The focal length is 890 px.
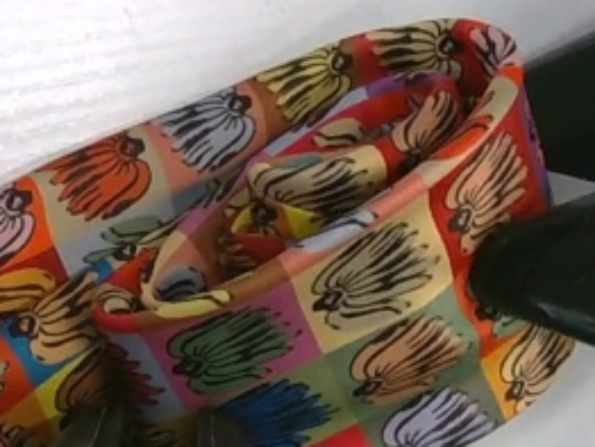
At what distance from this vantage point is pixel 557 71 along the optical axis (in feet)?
0.643

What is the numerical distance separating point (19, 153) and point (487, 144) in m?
0.073

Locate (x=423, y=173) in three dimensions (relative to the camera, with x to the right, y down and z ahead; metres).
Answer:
(0.018, -0.007, 0.133)

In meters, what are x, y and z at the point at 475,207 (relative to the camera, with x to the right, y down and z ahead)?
(0.026, -0.002, 0.139)

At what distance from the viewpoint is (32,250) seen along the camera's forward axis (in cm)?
13.9

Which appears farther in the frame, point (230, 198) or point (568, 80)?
point (568, 80)

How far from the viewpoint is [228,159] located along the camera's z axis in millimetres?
160

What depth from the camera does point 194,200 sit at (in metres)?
0.156

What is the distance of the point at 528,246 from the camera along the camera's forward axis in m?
0.139

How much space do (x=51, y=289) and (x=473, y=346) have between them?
69 millimetres

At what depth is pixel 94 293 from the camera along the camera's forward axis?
0.453 ft

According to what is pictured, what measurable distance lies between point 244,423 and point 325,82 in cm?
6.5

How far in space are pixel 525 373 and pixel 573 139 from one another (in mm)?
65

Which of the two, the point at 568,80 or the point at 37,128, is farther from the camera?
the point at 568,80

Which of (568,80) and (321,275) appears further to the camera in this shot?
(568,80)

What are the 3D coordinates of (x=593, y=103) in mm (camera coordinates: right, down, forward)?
(61, -24, 197)

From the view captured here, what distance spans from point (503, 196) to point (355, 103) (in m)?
0.031

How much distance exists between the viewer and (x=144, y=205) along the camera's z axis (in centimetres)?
15.1

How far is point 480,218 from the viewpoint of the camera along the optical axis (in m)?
0.140

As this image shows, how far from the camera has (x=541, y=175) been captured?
150mm

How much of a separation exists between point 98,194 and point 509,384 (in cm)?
7.7
